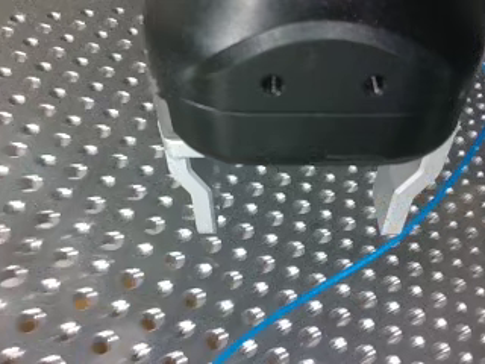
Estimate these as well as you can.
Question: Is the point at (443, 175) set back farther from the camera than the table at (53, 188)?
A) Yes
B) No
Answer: A) Yes

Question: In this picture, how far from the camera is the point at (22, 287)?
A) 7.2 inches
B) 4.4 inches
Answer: A) 7.2 inches

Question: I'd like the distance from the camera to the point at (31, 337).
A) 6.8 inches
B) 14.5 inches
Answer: A) 6.8 inches

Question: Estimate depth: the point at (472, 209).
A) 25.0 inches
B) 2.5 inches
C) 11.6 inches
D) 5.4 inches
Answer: C) 11.6 inches

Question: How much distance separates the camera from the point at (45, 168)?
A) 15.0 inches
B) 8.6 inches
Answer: B) 8.6 inches

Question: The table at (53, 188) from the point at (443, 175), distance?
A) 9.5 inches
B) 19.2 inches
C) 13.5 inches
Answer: A) 9.5 inches

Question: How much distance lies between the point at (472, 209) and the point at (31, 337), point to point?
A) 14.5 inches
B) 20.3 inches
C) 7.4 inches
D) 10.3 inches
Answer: D) 10.3 inches

